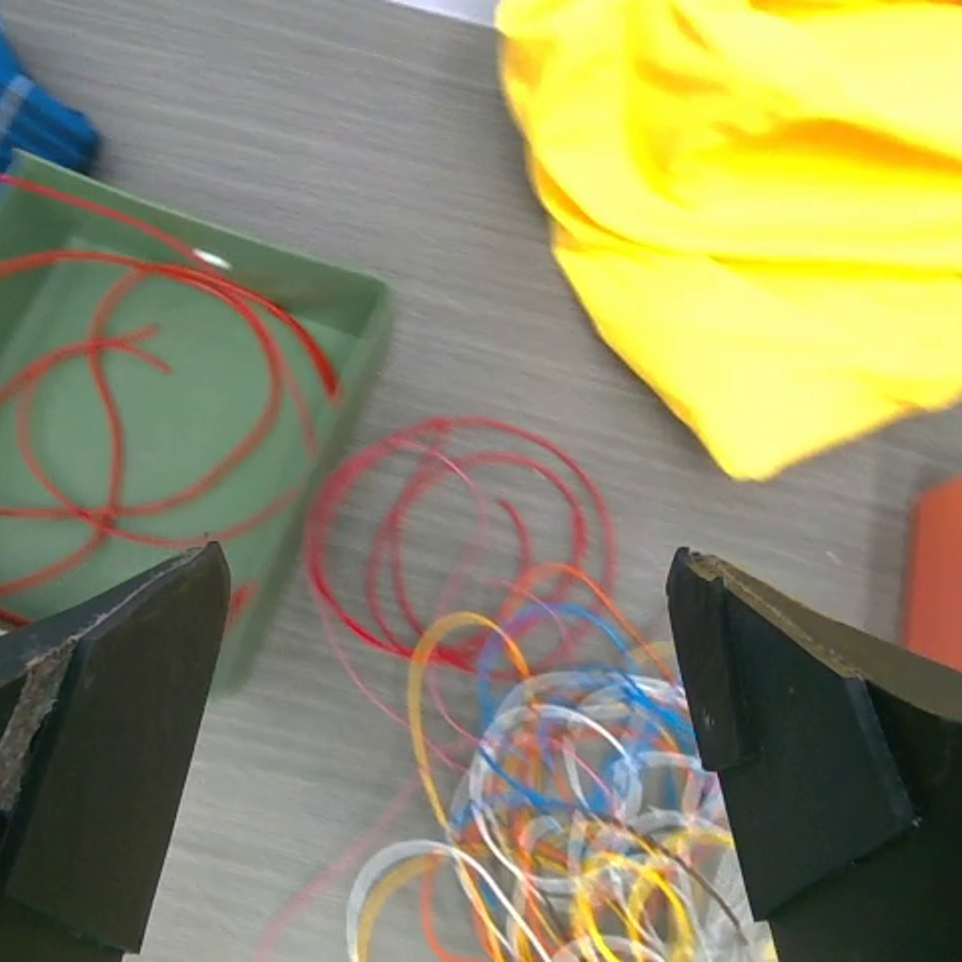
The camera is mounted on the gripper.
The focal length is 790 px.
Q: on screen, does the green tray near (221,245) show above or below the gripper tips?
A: above
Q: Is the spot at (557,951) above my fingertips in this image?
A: no
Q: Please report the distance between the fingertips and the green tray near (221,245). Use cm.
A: ~27.0 centimeters
